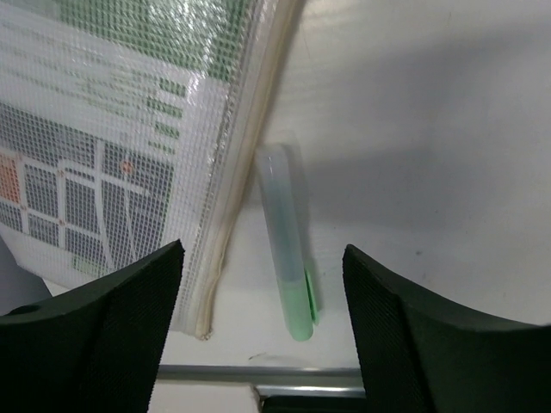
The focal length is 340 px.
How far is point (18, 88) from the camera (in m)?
0.179
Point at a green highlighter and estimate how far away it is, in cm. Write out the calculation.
Pixel: (299, 305)
Opposite edges: (270, 246), (299, 240)
Apparent size = √((299 - 270)² + (246 - 240)²) = 30 px
Physical size ≈ 1.6 cm
Depth = focal length × physical size / apparent size = 340 × 1.6 / 30 = 18.1 cm
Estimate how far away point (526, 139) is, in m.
0.149
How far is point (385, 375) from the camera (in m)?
0.091
